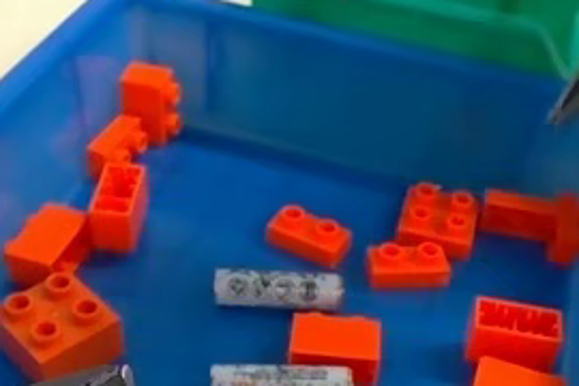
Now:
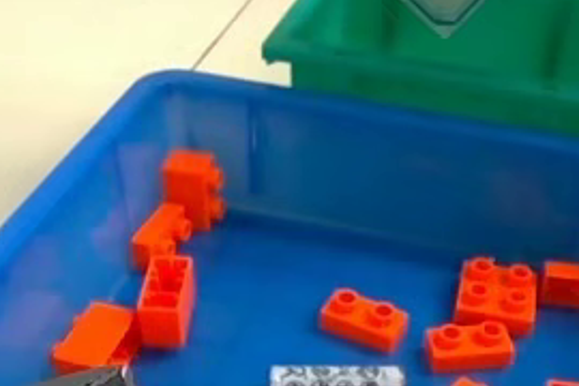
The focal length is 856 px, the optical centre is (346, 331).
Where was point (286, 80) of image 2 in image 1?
out of view
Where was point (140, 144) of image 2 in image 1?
[99, 55]
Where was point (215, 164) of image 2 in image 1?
[173, 78]
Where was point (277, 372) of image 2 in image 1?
[221, 271]
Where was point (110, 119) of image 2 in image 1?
[70, 25]
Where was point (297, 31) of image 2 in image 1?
out of view
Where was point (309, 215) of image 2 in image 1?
[264, 135]
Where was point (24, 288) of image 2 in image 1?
out of view
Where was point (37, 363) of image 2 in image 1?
out of view
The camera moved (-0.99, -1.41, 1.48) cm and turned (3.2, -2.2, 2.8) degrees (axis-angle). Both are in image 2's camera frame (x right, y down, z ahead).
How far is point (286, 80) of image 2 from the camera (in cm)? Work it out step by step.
In image 1: out of view, so can't triangulate
Estimated depth ≈ 49.6 cm
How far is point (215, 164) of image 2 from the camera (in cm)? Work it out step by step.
In image 1: (173, 78)
Lens distortion: small
With the camera's turn undone = (173, 78) rotated by (-3.2, 2.2, -2.8) degrees = (198, 139)
Disparity in y = 139 - 164 = -25 px
Pixels from centre = 139 - 331 = -192 px
Depth = (focal length × move down - pixels from centre × move ahead) / disparity = (856 × (-1.41) - (-192) × 1.48) / (-25) = (-1206.96 - (-284.16)) / (-25) = -922.8 / (-25) = 36.9 cm
